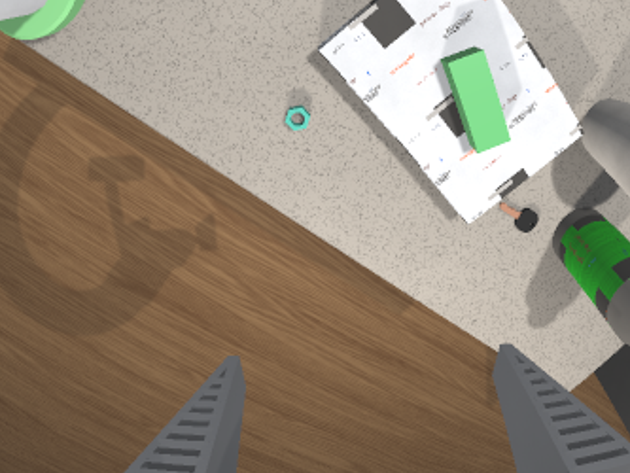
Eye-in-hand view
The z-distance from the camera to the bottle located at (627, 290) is 282mm.
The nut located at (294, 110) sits 327mm from the camera.
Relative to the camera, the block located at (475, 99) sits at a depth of 283mm.
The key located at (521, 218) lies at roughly 376mm from the camera.
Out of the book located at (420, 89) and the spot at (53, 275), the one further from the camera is the spot at (53, 275).
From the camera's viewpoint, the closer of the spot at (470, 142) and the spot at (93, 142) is the spot at (470, 142).
